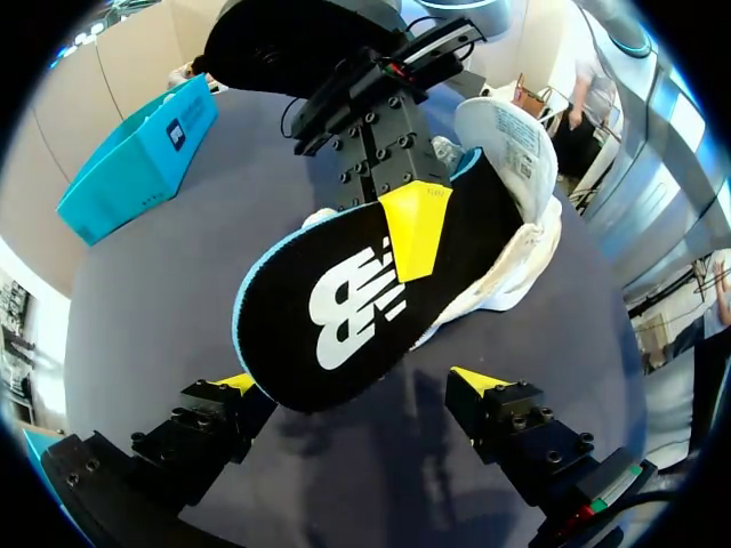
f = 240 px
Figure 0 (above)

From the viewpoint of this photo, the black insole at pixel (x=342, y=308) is 8.0 cm away.
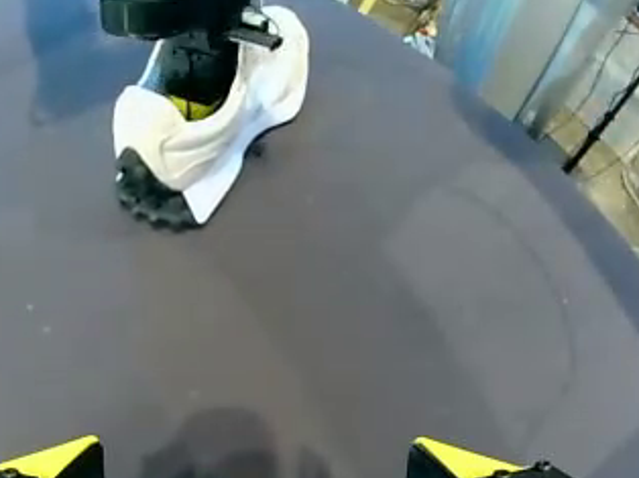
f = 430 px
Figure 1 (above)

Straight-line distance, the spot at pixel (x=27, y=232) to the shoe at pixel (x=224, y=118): 20.4 cm.
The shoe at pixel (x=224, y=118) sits 30.6 cm from the camera.
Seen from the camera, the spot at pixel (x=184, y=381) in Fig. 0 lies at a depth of 16.9 cm.
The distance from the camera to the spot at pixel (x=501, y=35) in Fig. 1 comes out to 68.7 cm.
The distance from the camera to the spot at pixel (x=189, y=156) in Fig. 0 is 32.4 cm.
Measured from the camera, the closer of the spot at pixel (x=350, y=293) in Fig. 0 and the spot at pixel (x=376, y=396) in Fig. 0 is the spot at pixel (x=350, y=293) in Fig. 0.
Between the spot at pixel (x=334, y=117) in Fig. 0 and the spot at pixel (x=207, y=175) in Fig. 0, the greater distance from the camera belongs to the spot at pixel (x=207, y=175) in Fig. 0.
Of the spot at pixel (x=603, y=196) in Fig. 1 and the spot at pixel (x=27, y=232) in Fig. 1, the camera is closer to the spot at pixel (x=27, y=232) in Fig. 1.
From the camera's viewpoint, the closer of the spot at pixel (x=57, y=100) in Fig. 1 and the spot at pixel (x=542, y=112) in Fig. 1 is the spot at pixel (x=57, y=100) in Fig. 1.
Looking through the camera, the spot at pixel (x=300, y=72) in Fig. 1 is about 39.8 cm away.
